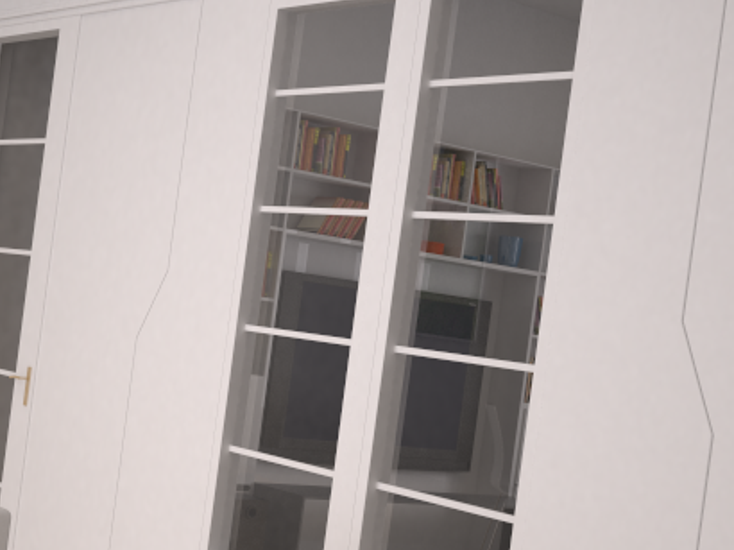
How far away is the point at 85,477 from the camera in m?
5.95

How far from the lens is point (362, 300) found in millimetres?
4854

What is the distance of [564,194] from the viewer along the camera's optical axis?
4.29 metres

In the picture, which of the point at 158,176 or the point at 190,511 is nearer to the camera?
the point at 190,511

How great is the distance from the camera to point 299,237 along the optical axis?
17.1 feet

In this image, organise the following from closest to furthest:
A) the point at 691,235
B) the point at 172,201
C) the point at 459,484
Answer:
1. the point at 691,235
2. the point at 459,484
3. the point at 172,201

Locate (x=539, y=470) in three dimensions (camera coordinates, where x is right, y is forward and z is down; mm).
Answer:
(451, 4234, 515)

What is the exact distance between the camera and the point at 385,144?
4.86 metres

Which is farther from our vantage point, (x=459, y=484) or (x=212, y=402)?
(x=212, y=402)

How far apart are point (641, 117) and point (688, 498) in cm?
97

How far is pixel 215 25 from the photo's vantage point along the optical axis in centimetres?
563

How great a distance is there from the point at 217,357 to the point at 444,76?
1.29 m

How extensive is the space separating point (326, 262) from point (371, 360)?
437mm

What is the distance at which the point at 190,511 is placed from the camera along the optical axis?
5398 millimetres

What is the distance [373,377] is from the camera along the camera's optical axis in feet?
15.7

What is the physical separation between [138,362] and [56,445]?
64 cm

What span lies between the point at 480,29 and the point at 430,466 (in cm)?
127

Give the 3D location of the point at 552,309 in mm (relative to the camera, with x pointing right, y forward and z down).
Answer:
(485, 4273, 91)

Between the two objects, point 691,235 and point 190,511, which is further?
point 190,511

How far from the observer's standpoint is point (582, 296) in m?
4.20

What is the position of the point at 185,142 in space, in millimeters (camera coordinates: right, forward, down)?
(-654, 5693, -477)

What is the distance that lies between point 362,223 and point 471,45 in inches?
25.7

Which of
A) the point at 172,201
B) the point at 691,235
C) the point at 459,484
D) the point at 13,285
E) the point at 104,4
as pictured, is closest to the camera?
the point at 691,235
